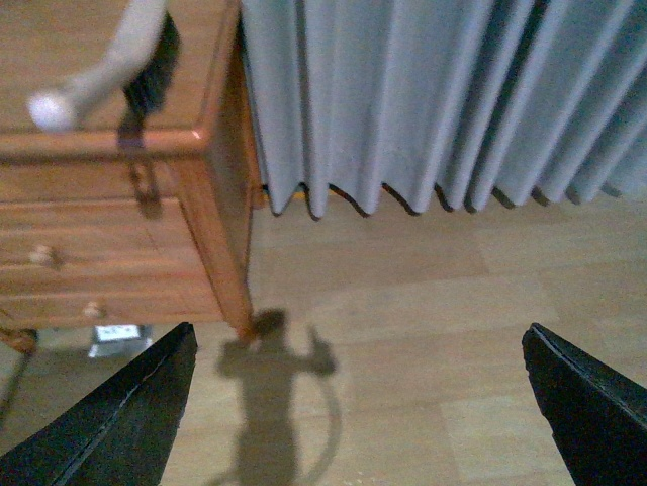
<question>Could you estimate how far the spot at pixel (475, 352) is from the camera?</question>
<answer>The camera is 73.9cm from the spot at pixel (475, 352).</answer>
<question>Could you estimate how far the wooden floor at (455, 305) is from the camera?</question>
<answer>The camera is 80.2cm from the wooden floor at (455, 305).</answer>
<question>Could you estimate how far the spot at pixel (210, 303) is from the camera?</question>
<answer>The camera is 60.4cm from the spot at pixel (210, 303).</answer>
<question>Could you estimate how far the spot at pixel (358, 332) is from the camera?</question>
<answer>The camera is 76.4cm from the spot at pixel (358, 332).</answer>
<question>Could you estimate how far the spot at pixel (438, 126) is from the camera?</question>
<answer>The camera is 75.5cm from the spot at pixel (438, 126).</answer>
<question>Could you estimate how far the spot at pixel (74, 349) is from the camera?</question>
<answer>The camera is 75.1cm from the spot at pixel (74, 349).</answer>
